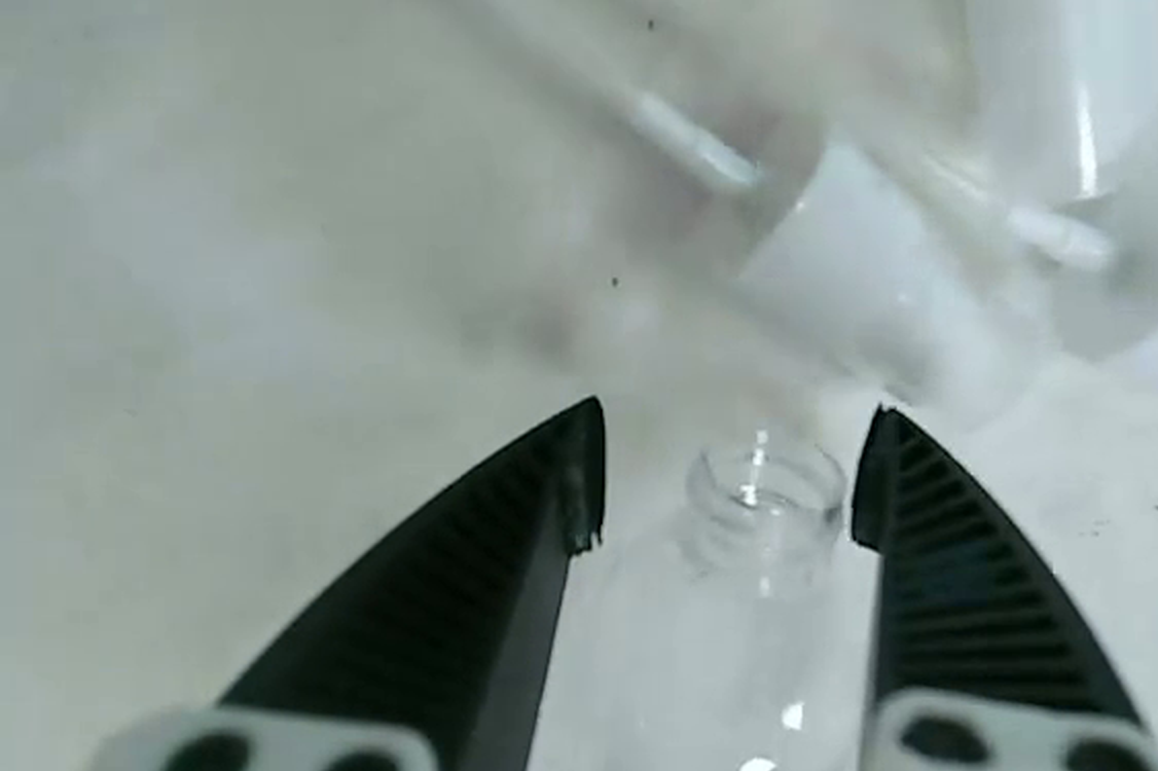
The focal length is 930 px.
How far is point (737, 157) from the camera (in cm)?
12.5
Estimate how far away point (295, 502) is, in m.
0.147
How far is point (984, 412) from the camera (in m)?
0.142
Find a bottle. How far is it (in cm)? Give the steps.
Position in the image: (766, 735)
Edge pixels: (602, 629), (836, 641)
Apparent size = √((836 − 602)² + (641 − 629)²) = 234 px
True size ≈ 4.1 cm
Distance = focal length × true size / apparent size = 930 × 4.1 / 234 = 16.3 cm
